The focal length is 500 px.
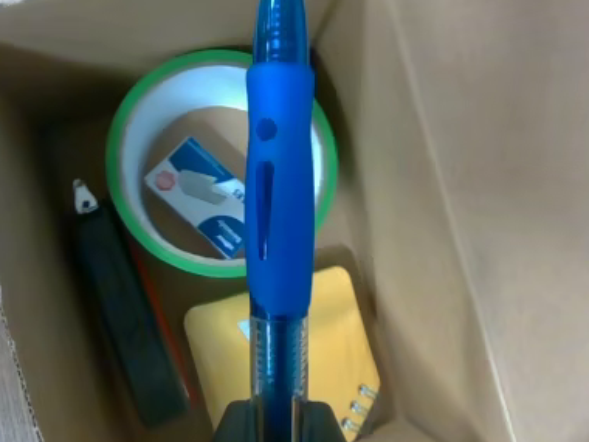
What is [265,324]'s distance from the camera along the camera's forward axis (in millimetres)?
84

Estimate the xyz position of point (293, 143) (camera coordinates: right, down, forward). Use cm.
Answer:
(0.0, -1.2, 7.9)

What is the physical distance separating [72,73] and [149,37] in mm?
35

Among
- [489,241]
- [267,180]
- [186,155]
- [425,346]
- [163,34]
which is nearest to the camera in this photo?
[267,180]

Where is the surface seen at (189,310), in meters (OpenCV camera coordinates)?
(-0.048, 0.042, 0.231)

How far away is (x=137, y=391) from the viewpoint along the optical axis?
0.198 metres

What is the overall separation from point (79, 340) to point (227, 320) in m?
0.065

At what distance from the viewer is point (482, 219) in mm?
160

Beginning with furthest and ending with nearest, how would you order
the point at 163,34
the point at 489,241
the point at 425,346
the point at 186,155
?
the point at 186,155 → the point at 425,346 → the point at 163,34 → the point at 489,241

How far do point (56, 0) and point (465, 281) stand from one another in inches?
5.88

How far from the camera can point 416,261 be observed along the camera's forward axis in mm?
195

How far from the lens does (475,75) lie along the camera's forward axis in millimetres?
161

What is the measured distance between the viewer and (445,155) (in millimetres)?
161

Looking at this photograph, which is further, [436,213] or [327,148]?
[327,148]

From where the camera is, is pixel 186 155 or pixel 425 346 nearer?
pixel 425 346

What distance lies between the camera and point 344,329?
0.236 metres

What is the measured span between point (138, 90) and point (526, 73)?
0.137 meters

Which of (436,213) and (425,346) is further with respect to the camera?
(425,346)

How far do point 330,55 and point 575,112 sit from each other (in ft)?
0.324

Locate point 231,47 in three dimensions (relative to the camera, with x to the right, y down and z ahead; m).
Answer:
(-0.026, -0.071, 0.209)

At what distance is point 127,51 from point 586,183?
16.3 cm

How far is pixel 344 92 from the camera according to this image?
218 millimetres

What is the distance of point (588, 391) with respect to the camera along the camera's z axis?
15.8cm
